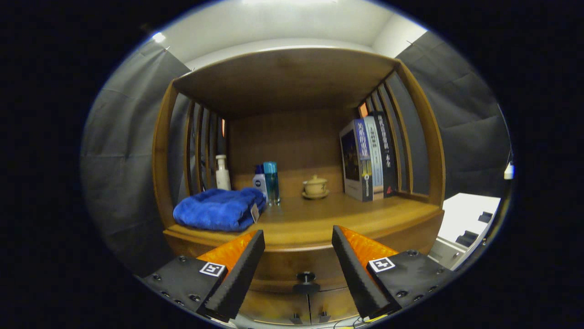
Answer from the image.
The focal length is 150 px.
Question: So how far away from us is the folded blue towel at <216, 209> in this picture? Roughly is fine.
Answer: 22 cm.

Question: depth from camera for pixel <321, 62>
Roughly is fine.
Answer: 24 cm.

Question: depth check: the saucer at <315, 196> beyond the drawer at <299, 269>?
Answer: Yep.

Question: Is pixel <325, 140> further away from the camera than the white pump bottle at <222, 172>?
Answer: Yep.

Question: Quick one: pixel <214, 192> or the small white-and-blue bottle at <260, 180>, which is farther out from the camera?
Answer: The small white-and-blue bottle at <260, 180>.

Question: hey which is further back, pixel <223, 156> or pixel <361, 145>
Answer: Pixel <223, 156>.

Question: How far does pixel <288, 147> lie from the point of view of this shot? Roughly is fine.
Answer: 54 cm.

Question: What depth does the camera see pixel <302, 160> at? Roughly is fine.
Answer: 54 cm.

